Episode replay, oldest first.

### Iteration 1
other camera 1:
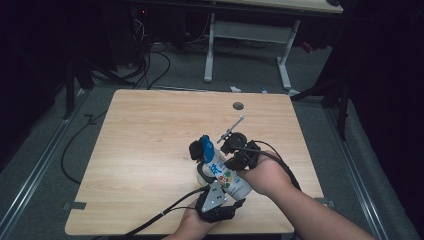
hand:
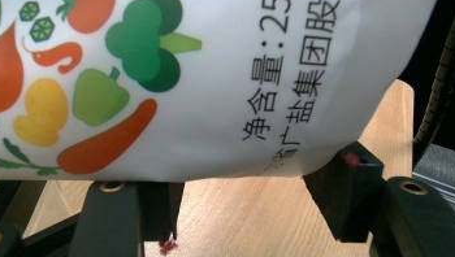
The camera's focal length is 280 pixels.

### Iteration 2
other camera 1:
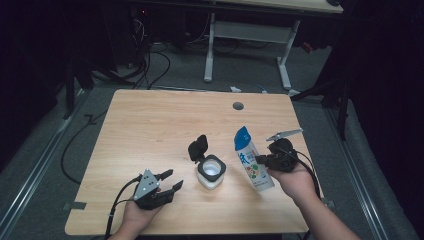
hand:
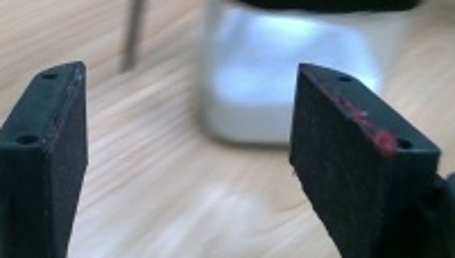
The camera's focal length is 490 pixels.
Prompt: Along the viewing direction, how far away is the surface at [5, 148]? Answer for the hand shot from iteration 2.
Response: approximately 2.7 inches

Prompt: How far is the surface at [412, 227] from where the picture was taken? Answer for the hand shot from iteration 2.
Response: approximately 3.3 inches

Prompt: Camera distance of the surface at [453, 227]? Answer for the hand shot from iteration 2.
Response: approximately 2.9 inches

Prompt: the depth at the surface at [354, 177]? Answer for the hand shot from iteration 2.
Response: approximately 3.5 inches

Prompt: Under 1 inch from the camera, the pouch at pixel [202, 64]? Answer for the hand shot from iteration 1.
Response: nope

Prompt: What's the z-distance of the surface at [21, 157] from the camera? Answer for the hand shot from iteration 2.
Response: approximately 2.7 inches

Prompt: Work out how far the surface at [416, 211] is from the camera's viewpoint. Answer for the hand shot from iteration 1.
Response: approximately 2.5 inches

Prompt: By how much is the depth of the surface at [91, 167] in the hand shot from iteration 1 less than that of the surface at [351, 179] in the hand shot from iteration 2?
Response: 1.1 inches

